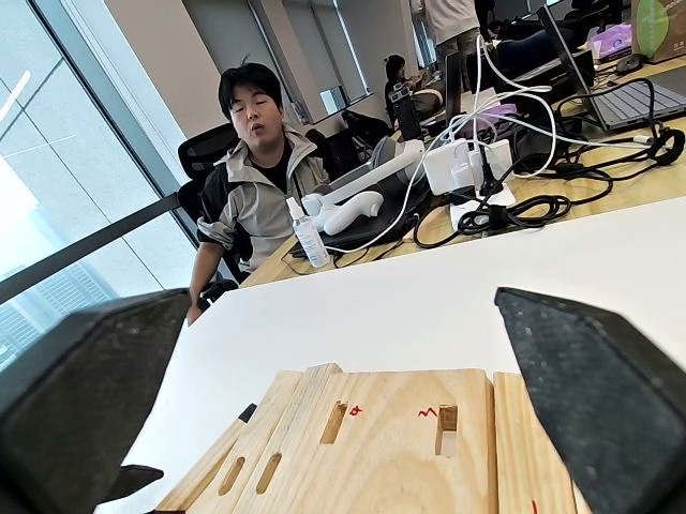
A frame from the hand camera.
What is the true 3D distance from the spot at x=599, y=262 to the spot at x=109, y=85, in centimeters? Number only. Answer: 193.0
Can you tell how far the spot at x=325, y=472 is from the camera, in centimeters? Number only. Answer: 22.0
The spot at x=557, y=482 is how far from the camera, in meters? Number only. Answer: 0.166
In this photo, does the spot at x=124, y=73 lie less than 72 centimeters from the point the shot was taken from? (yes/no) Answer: no
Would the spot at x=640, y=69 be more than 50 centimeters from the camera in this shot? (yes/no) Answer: yes
